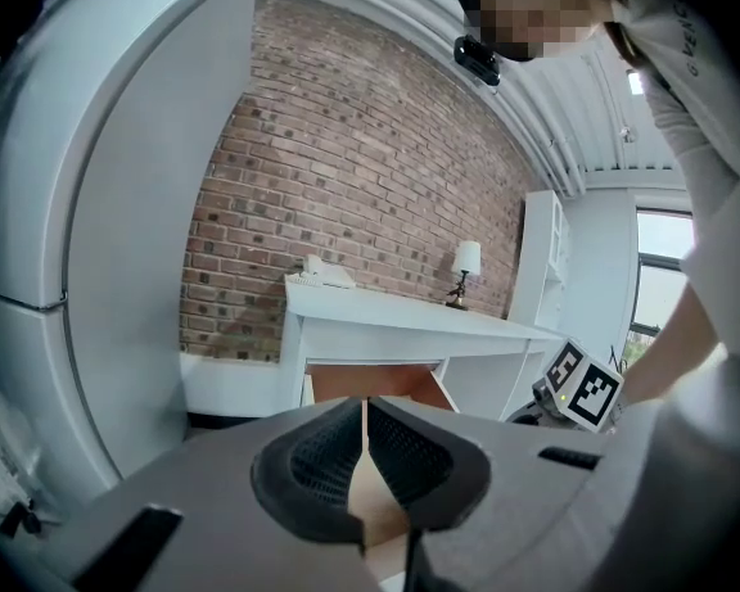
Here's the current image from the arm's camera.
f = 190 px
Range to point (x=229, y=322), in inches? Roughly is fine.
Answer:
25 in
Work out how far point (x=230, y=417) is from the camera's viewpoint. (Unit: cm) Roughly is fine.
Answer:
65 cm
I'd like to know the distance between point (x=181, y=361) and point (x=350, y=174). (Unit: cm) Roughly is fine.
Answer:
104 cm
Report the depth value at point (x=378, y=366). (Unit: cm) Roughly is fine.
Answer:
34 cm
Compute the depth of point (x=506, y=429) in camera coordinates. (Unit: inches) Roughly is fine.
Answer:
2 in
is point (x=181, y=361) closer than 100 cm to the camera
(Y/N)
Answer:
Y
